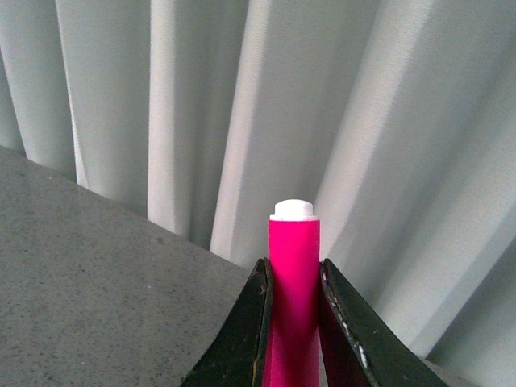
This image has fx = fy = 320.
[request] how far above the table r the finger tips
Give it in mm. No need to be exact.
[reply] 251 mm
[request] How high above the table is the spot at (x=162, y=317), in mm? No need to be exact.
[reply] 0 mm
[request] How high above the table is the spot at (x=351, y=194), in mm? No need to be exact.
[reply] 173 mm
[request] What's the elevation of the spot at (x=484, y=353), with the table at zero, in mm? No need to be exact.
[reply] 22 mm
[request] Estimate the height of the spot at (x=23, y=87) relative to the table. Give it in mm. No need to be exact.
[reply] 146 mm
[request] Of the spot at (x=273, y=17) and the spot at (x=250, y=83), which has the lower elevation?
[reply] the spot at (x=250, y=83)
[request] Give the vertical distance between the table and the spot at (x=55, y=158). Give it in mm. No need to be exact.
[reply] 24 mm
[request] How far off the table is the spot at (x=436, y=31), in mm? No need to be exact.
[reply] 328 mm
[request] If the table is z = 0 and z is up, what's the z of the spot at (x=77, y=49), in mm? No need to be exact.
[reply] 232 mm
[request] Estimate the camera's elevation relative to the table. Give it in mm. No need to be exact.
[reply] 319 mm
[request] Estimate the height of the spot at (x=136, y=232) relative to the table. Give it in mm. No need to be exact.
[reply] 0 mm
